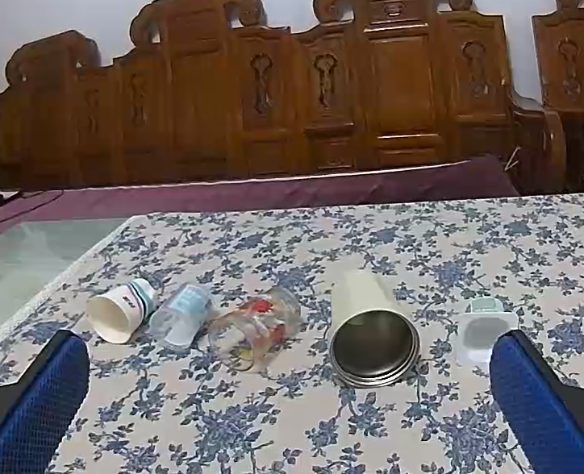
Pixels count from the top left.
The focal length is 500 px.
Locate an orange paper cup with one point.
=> I can't tell, because I don't see any orange paper cup.
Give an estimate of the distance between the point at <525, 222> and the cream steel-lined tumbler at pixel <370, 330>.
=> ~17.2 in
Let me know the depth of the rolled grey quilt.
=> I can't spot any rolled grey quilt.
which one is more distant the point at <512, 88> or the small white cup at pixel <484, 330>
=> the point at <512, 88>
